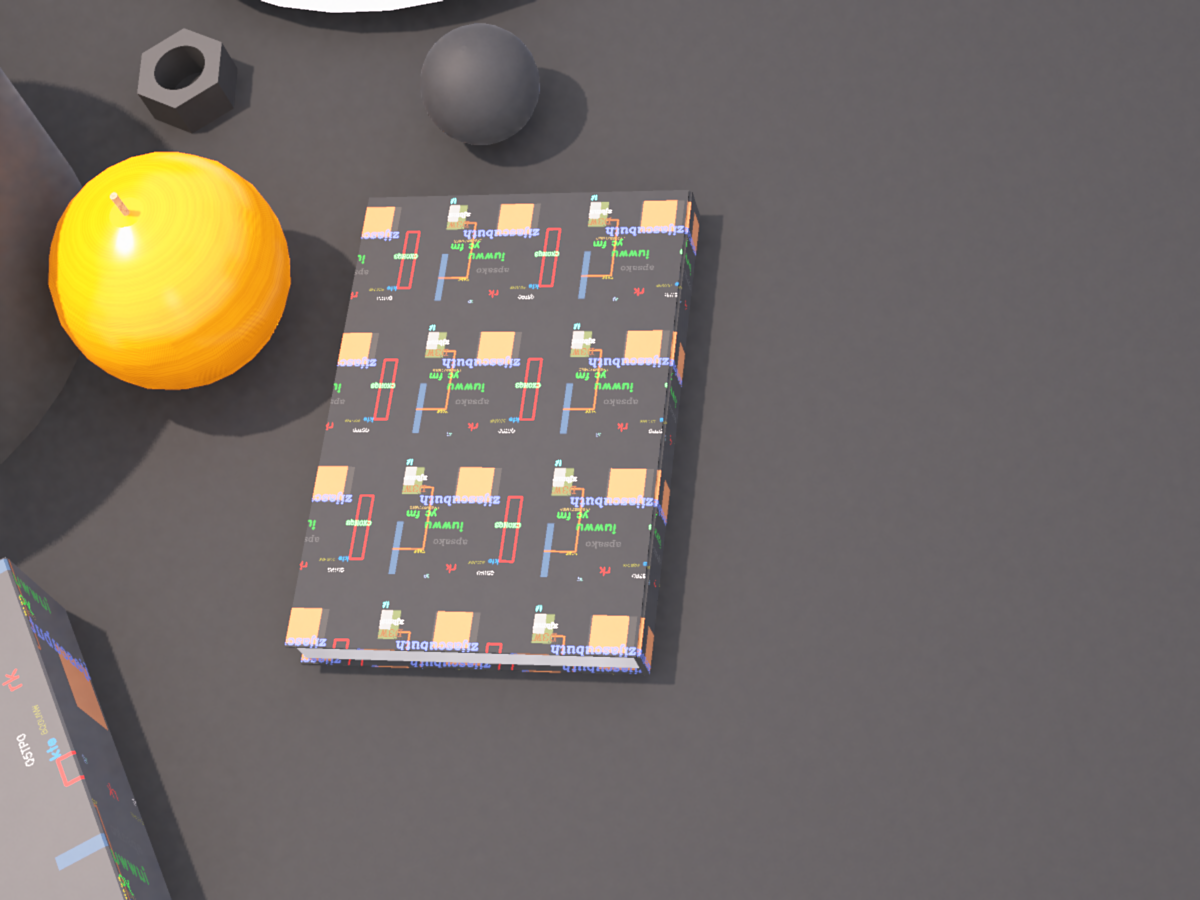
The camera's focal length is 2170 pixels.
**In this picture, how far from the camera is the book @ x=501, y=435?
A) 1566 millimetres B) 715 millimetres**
B) 715 millimetres

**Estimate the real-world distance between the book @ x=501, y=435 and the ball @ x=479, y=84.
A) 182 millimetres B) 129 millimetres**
B) 129 millimetres

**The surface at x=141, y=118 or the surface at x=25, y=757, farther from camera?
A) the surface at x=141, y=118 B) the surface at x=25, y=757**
A) the surface at x=141, y=118

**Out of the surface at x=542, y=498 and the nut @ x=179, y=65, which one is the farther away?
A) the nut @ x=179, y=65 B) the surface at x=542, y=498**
A) the nut @ x=179, y=65

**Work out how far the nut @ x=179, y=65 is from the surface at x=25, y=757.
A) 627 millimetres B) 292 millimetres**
B) 292 millimetres

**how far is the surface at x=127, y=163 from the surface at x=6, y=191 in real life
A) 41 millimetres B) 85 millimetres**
A) 41 millimetres

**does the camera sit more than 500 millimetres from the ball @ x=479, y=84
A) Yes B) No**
A) Yes

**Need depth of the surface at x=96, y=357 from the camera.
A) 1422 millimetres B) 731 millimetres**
B) 731 millimetres

